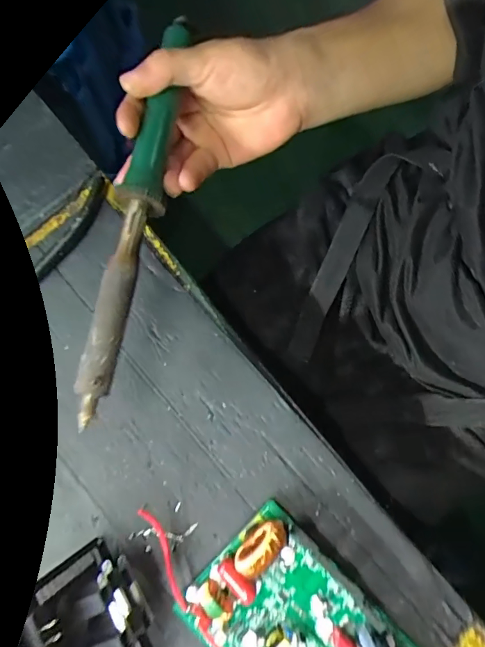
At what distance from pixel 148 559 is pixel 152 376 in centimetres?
12.7

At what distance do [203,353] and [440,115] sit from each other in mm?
284

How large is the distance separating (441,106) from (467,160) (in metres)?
0.065

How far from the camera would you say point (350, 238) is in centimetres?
39.1

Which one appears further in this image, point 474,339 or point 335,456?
point 474,339

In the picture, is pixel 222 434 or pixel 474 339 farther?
pixel 474 339

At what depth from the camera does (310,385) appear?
1.344ft

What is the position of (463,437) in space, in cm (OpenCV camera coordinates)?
(19.3, 9.9, 37.0)

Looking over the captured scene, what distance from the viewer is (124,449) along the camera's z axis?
1.008 ft

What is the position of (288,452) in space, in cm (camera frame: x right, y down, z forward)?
(3.2, 9.2, 30.2)

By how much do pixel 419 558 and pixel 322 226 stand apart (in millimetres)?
280

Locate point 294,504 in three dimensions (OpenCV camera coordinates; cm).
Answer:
(3.7, 12.6, 29.7)

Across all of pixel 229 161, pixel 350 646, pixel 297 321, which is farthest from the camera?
pixel 297 321

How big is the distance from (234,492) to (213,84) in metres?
0.275

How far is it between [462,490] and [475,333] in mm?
152

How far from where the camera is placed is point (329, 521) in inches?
11.61

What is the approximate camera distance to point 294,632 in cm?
27.6

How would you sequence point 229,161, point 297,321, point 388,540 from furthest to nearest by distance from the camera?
1. point 297,321
2. point 229,161
3. point 388,540

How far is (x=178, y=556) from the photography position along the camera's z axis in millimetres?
294

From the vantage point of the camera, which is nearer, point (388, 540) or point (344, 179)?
point (388, 540)

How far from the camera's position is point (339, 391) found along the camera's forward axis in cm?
40.5

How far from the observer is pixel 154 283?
326mm

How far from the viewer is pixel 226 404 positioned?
0.308m
